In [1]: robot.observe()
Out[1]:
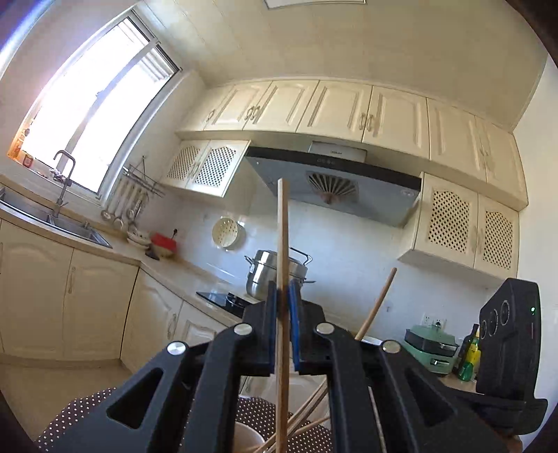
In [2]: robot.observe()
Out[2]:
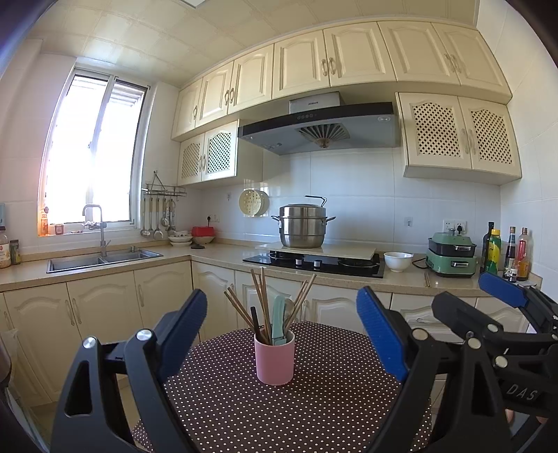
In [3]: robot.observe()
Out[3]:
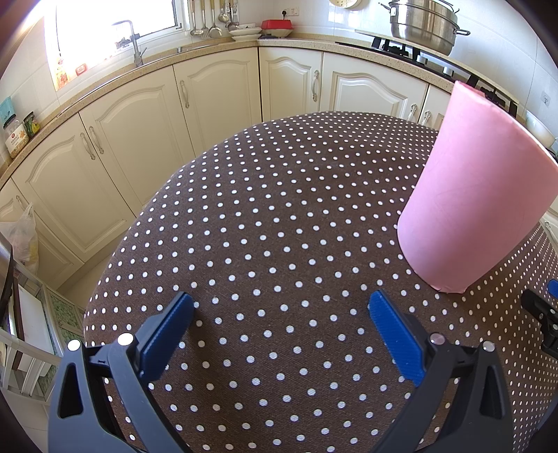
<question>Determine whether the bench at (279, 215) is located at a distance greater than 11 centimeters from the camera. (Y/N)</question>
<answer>Y.</answer>
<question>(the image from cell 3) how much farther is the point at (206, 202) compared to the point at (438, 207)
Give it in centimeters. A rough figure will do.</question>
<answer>Approximately 6 centimeters.</answer>
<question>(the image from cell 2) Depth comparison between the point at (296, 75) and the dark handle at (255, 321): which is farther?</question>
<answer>The point at (296, 75) is more distant.</answer>
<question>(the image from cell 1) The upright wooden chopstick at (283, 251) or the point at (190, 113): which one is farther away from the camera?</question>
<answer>The point at (190, 113) is further.</answer>
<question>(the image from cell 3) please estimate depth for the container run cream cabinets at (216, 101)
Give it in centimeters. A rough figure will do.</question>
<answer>About 83 centimeters.</answer>
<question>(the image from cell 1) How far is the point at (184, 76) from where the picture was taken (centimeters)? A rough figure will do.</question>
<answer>Around 137 centimeters.</answer>
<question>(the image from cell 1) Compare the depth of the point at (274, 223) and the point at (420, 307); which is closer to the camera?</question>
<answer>Should be the point at (420, 307).</answer>
